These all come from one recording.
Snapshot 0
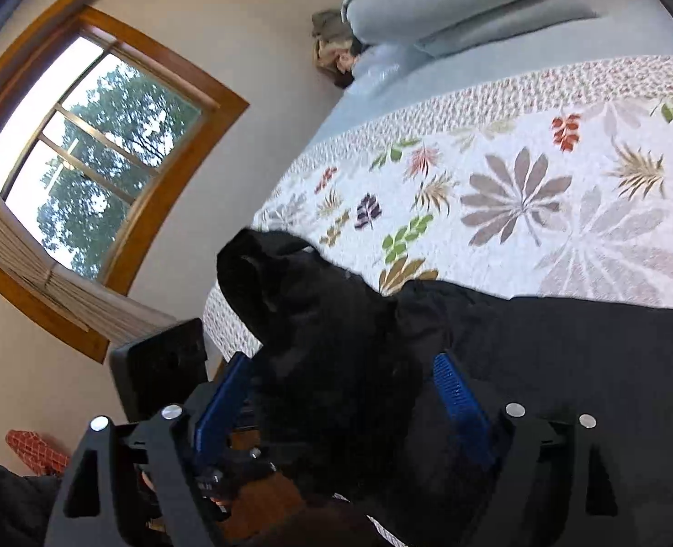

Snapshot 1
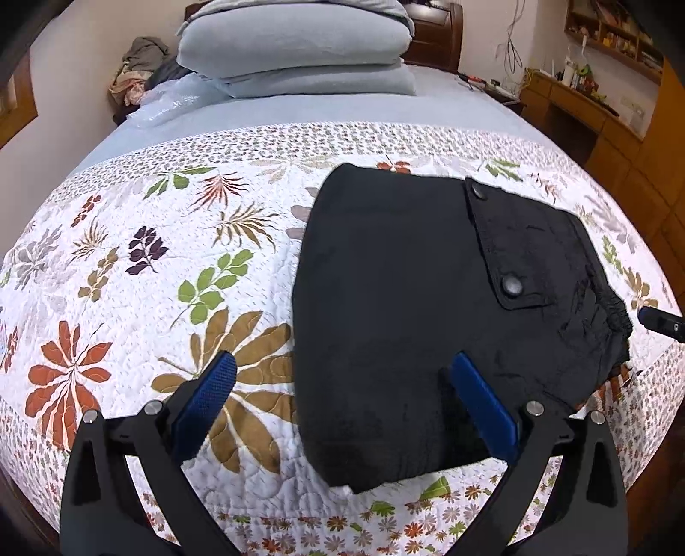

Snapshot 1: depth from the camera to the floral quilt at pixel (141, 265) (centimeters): 23.7
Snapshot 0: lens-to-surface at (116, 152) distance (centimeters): 100.5
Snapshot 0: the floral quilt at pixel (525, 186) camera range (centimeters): 28.2
